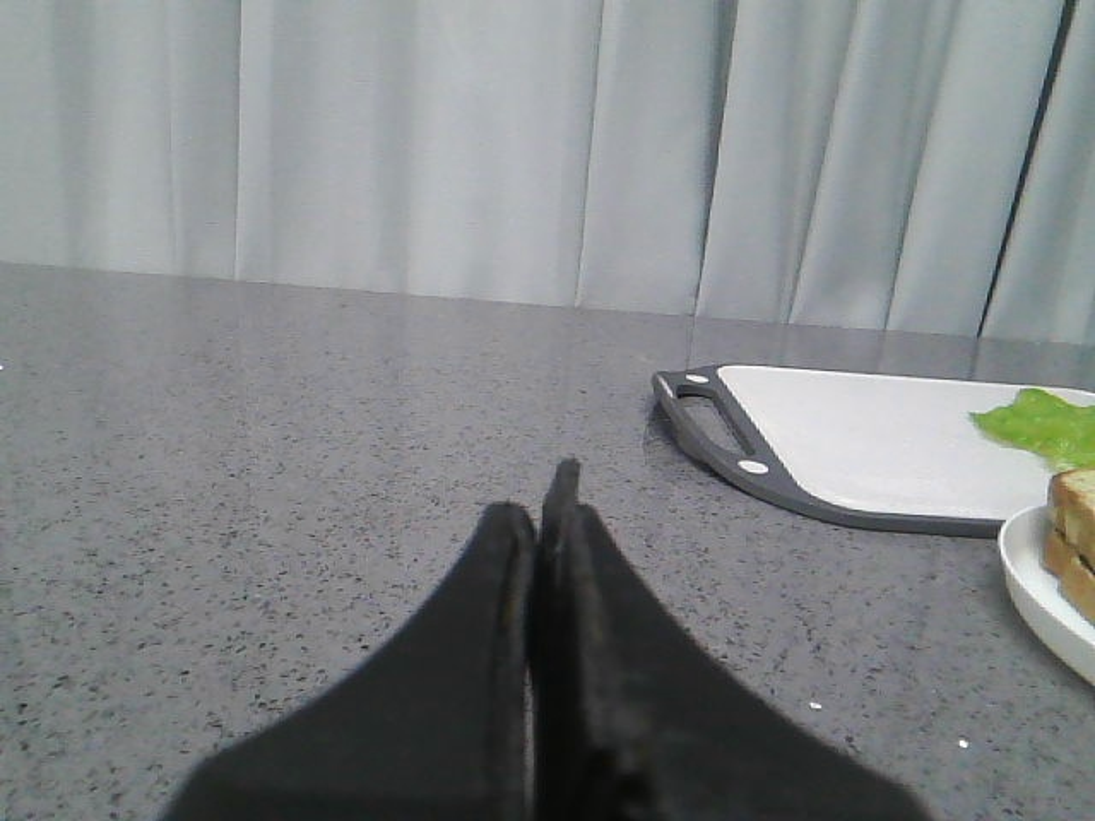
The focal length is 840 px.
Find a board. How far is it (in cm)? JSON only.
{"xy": [856, 437], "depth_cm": 49.5}
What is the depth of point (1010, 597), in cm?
34.3
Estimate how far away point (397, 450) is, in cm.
43.5
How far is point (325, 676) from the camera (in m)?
0.262
